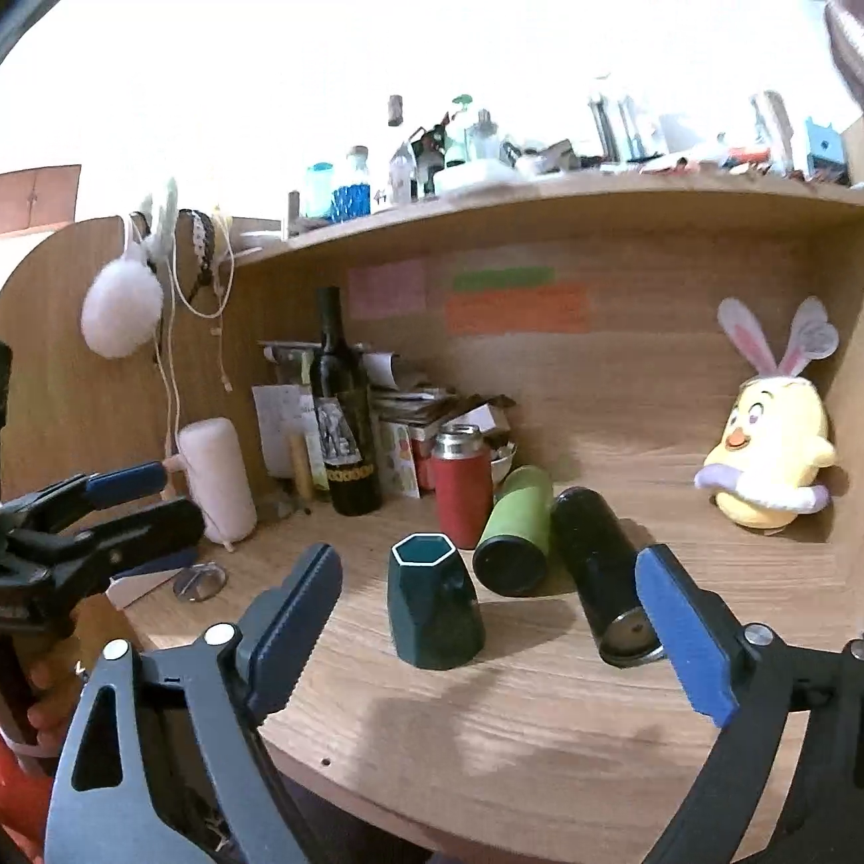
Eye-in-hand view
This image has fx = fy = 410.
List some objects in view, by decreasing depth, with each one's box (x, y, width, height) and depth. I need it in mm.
dark wine bottle: [311, 286, 70, 230]; 473 mm
blue glass jar: [301, 162, 33, 57]; 473 mm
white cylindrical speaker: [178, 417, 79, 127]; 406 mm
red thermos: [429, 423, 64, 127]; 403 mm
blue glass jar: [330, 146, 41, 76]; 390 mm
yellow plush toy: [695, 297, 143, 235]; 352 mm
green tumbler: [473, 466, 79, 130]; 342 mm
black tumbler: [551, 487, 113, 181]; 335 mm
green tumbler: [387, 534, 98, 136]; 264 mm

